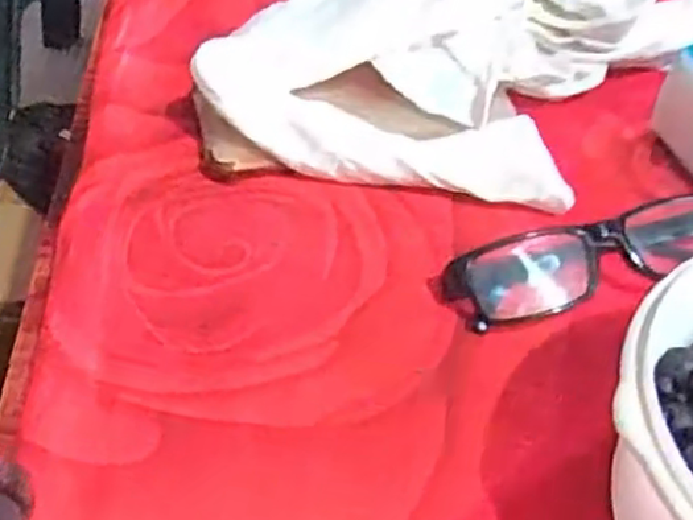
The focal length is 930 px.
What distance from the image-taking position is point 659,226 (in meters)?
0.430

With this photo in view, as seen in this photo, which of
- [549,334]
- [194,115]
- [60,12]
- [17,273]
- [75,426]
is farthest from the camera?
[60,12]

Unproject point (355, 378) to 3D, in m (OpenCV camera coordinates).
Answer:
(0.003, 0.047, 0.372)

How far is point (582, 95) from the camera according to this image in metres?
0.512

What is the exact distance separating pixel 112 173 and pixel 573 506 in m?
0.256

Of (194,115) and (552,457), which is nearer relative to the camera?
(552,457)

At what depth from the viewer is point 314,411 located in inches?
14.08

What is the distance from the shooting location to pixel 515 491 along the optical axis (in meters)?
0.346

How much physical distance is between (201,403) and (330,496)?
0.205 feet

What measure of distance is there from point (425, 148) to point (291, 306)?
0.120m

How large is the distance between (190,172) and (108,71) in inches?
3.69

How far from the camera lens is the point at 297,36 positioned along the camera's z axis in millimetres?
477

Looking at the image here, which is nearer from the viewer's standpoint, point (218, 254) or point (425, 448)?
point (425, 448)

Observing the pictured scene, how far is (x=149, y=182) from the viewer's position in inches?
17.65

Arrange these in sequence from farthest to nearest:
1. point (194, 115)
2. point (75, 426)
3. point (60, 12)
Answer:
point (60, 12) > point (194, 115) > point (75, 426)

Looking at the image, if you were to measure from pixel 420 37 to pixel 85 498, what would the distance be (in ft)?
0.949

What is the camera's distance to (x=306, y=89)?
0.473 metres

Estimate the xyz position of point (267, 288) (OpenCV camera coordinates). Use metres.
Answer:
(-0.034, 0.012, 0.397)

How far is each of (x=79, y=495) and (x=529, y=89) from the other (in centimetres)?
31.5

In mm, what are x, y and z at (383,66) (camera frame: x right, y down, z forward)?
(19, -100, 485)

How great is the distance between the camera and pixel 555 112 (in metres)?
0.508

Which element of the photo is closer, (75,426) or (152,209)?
(75,426)

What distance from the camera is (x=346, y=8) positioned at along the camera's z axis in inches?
19.13
